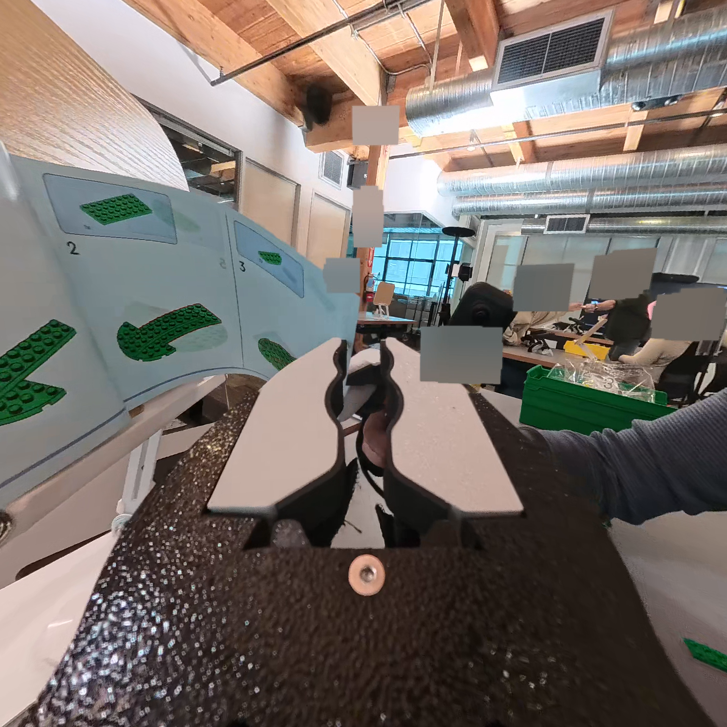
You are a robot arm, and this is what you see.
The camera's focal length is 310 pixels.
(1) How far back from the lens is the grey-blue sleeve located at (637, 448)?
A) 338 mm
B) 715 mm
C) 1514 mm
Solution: A)
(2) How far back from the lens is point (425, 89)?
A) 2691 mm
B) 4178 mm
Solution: A)
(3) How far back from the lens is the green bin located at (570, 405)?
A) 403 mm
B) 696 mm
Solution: B)
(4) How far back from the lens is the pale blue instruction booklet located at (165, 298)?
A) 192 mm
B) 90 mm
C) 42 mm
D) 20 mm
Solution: A)
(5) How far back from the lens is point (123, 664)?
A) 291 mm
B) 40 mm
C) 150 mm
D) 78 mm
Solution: B)
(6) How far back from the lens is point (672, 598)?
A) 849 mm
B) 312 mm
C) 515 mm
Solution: B)
